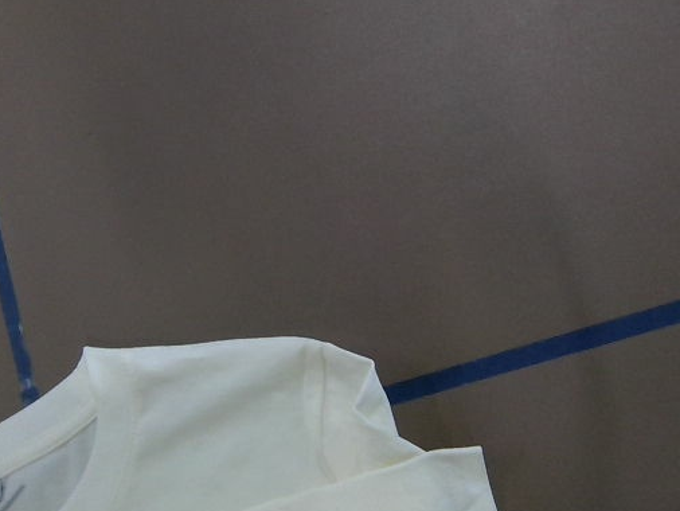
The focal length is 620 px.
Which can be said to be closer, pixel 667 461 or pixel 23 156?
pixel 667 461

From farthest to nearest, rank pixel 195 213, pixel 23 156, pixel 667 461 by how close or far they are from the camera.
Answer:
pixel 23 156, pixel 195 213, pixel 667 461

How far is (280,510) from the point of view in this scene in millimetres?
309

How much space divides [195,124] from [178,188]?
0.122 feet

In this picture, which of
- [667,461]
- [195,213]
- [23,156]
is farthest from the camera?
[23,156]

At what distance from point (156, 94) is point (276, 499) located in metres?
0.227

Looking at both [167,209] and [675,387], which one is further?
[167,209]

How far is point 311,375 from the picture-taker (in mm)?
311

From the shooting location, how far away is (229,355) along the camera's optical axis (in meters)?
0.326

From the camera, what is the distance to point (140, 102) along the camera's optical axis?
354 millimetres

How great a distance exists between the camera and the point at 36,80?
1.216 feet

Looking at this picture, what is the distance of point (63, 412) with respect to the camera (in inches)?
13.46

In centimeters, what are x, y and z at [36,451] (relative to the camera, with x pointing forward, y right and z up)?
(34.2, -16.3, -10.5)

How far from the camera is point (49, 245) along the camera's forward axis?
14.17 inches

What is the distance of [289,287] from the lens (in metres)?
0.327

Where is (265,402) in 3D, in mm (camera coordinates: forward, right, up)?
(318, -38, -74)

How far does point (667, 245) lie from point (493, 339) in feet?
0.301

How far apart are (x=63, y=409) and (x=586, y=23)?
0.338 metres

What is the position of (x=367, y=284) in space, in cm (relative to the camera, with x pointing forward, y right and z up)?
(31.7, 1.4, -1.5)

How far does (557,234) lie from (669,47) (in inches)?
4.15

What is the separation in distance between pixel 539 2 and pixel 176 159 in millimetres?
209

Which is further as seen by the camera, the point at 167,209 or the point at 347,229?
the point at 167,209

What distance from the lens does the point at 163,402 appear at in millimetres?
330
